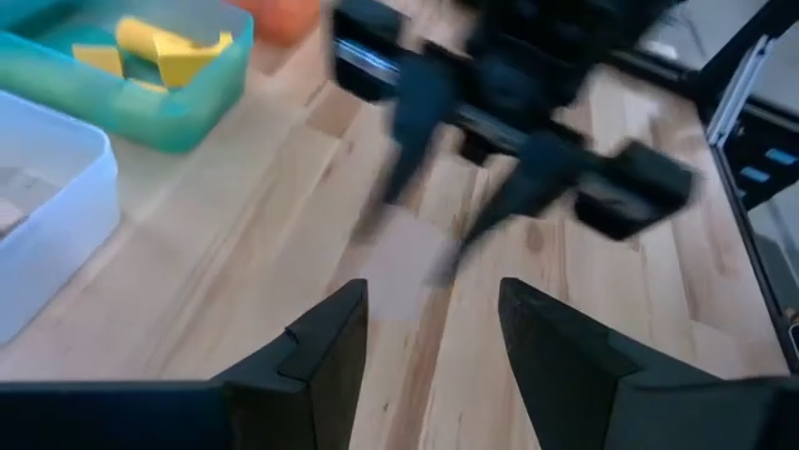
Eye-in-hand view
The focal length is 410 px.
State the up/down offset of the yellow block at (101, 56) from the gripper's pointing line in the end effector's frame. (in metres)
Roughly 0.075m up.

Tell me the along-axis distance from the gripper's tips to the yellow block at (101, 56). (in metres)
0.253m from the fingertips.

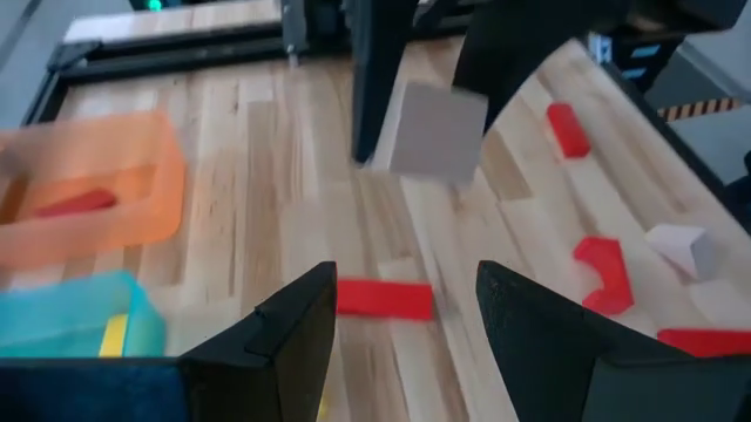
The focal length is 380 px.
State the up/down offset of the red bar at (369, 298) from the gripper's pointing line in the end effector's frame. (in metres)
Roughly 0.121m down.

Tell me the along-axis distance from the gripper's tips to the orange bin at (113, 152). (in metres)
0.323m from the fingertips.

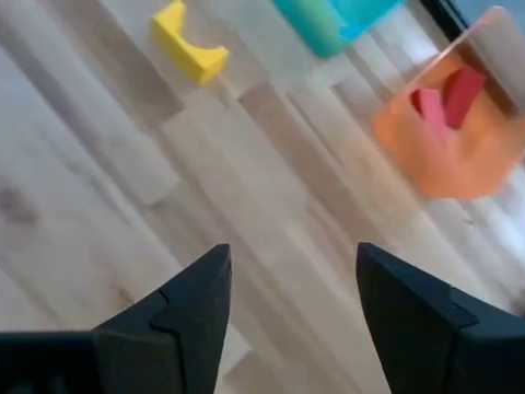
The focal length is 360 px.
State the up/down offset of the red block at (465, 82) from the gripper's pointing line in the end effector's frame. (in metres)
Roughly 0.038m up.

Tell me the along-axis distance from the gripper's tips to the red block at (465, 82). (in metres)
0.326m from the fingertips.

